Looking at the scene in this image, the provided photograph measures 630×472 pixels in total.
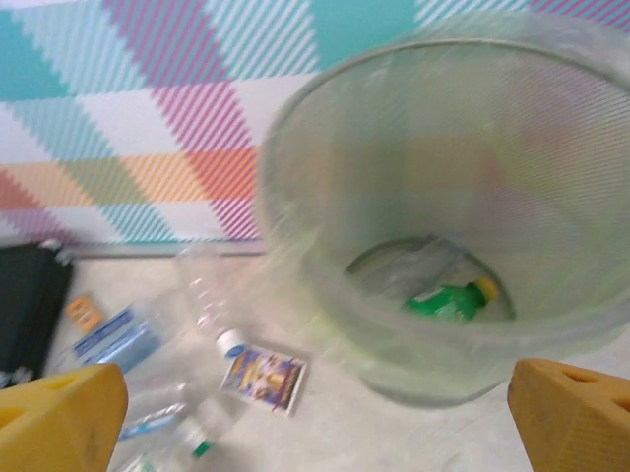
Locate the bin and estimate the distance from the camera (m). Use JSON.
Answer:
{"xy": [550, 196], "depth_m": 0.357}

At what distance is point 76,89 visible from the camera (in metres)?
0.398

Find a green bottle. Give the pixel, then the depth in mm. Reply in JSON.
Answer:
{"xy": [448, 298], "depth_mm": 455}

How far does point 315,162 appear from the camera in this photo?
1.106ft

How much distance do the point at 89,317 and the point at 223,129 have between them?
0.326 meters

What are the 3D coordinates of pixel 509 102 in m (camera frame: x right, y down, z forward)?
(0.175, -0.119, 0.338)

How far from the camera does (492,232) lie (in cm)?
47.1

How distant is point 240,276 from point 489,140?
0.358 metres

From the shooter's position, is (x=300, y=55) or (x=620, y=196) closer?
(x=620, y=196)

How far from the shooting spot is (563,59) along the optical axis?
0.288 metres

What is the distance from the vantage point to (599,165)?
29.6 centimetres

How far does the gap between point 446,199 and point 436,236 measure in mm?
68

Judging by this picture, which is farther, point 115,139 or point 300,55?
point 115,139

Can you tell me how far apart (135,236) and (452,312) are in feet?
1.589

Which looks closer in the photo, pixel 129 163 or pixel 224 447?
pixel 224 447

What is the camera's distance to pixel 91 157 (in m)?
0.480

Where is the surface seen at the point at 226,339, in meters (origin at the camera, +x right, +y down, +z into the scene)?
(-0.097, 0.119, 0.448)

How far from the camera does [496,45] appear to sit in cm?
30.9

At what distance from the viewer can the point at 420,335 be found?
0.184 metres
